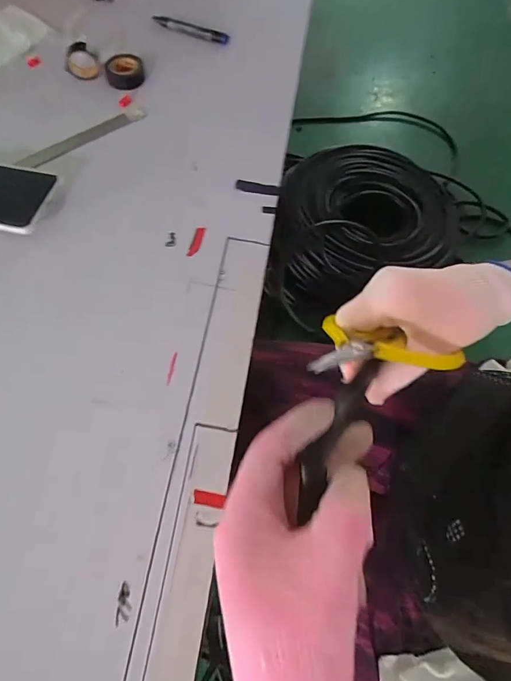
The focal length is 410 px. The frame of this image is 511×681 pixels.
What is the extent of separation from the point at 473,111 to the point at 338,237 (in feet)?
3.654

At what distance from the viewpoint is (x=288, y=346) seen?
48.4 cm

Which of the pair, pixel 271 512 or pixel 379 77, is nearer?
pixel 271 512

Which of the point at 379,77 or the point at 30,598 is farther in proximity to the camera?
the point at 379,77

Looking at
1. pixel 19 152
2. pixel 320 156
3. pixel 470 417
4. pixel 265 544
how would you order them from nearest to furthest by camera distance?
pixel 265 544, pixel 470 417, pixel 19 152, pixel 320 156

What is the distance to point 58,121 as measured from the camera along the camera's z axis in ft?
1.547

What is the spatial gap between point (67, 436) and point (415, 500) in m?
0.417

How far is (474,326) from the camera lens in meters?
0.308

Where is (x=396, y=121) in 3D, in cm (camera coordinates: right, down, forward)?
(57.5, -90.7, 157.2)

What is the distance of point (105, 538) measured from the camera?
1.693ft

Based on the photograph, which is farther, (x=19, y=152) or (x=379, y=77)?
(x=379, y=77)

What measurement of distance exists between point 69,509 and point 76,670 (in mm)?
150

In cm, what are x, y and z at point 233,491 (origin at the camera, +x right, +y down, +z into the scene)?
(-1.2, 7.4, 22.4)

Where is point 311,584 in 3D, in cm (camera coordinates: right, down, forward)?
(2.4, 10.2, 19.6)

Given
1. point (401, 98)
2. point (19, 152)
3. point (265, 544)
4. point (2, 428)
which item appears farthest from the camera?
point (401, 98)

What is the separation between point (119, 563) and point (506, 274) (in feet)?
1.628

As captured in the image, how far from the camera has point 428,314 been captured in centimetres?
30.7

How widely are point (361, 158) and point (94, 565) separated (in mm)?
1157

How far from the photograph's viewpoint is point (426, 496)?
354 millimetres

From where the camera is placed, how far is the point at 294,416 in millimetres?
240

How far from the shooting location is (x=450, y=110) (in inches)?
61.89

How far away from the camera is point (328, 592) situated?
0.195m

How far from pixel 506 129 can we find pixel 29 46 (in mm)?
1789
